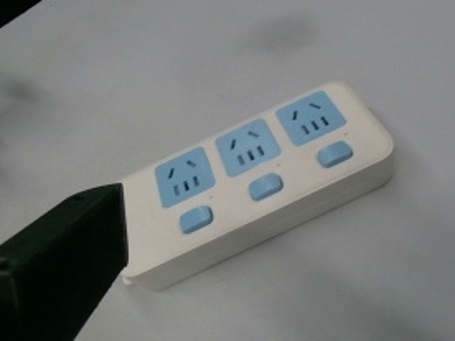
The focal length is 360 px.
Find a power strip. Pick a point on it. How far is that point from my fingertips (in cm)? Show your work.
Where the fingertips would meet: at (289, 188), depth ≈ 11.2 cm
Power strip: at (281, 168), depth ≈ 20.2 cm
Forward = object depth − fingertip depth = 20.2 − 11.2 = 9.0 cm
Right of the fingertips ≈ 0.2 cm
Down from the fingertips ≈ -0.6 cm
Total distance = √(forward² + right² + down²) = √(9.0² + 0.2² + (-0.6)²) = 9.0 cm
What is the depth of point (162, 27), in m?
0.39
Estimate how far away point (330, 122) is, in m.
0.21
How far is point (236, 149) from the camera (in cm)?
21.8
